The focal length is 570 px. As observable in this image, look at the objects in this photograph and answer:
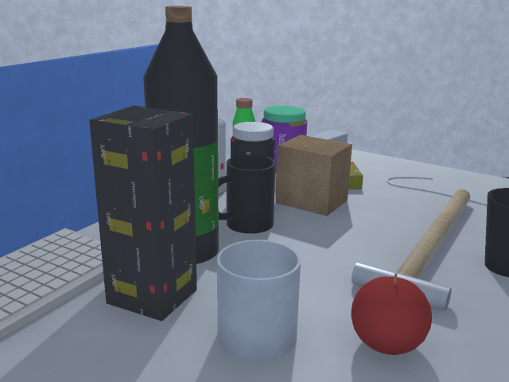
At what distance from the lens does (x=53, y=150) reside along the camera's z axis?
1.14 meters

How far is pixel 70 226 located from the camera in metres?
1.22

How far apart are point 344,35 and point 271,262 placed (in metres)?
3.05

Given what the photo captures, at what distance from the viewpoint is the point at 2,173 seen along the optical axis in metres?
1.06

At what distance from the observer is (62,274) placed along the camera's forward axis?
0.67 meters

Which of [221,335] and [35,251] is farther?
[35,251]

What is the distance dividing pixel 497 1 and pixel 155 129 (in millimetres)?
3456

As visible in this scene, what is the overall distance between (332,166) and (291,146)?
7.6 cm

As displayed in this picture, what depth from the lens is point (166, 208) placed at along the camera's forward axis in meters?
0.58

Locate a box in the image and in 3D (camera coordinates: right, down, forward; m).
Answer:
(312,173), at (0.089, -0.026, 0.864)

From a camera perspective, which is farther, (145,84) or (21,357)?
(145,84)

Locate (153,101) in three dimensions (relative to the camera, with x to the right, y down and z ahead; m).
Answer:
(-0.117, -0.103, 0.656)

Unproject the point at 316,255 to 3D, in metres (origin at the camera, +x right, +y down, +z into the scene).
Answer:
(0.082, 0.085, 0.755)

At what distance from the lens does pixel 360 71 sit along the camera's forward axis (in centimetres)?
351.2

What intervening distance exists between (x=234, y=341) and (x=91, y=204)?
2.626 ft

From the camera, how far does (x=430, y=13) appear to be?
11.207ft

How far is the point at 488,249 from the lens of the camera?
0.72 metres

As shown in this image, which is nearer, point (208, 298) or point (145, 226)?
point (145, 226)
